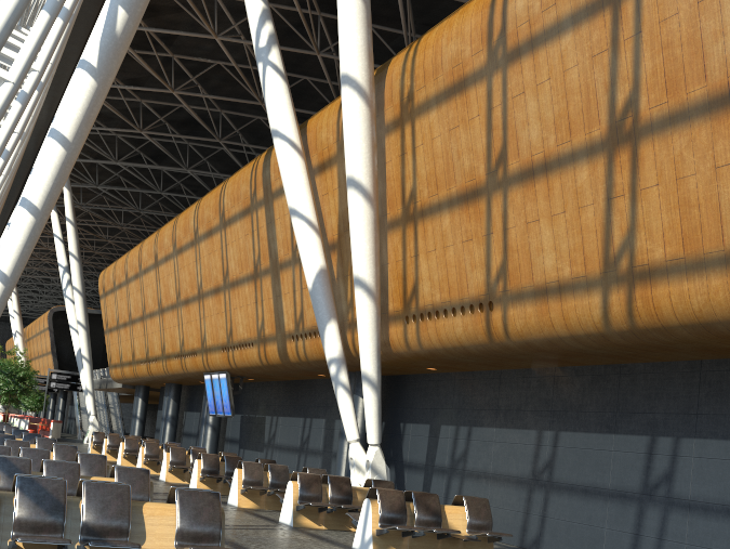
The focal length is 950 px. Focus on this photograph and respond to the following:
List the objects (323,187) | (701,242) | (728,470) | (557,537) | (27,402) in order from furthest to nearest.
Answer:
(27,402) > (323,187) > (557,537) > (728,470) > (701,242)

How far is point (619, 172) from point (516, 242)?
2302mm

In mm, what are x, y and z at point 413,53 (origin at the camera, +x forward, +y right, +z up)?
(16030, 784, 3554)

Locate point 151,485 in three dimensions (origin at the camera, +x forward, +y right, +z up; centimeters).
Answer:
(1113, -255, -251)

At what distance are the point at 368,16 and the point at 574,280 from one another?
6.50 meters

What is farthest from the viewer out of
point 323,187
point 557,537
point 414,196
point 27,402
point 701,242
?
point 27,402

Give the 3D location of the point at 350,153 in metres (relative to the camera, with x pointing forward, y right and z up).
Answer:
(16.68, -0.25, 2.05)

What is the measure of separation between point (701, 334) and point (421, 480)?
30.6 ft

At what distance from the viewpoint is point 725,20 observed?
1005 centimetres

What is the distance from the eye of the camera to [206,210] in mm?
27245

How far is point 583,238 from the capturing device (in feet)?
40.2

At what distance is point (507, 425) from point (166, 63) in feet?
103

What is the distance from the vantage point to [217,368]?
91.4 ft

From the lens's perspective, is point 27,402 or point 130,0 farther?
point 27,402

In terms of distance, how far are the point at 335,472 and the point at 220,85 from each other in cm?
2912

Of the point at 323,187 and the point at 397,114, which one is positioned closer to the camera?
the point at 397,114

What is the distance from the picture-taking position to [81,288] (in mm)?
46206

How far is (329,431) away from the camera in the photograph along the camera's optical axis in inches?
939

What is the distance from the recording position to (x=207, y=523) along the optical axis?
8163mm

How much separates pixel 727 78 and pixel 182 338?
23389 mm

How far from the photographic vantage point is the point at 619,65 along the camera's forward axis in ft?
37.7

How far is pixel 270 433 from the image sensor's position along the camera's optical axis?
27783mm

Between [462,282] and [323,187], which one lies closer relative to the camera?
[462,282]
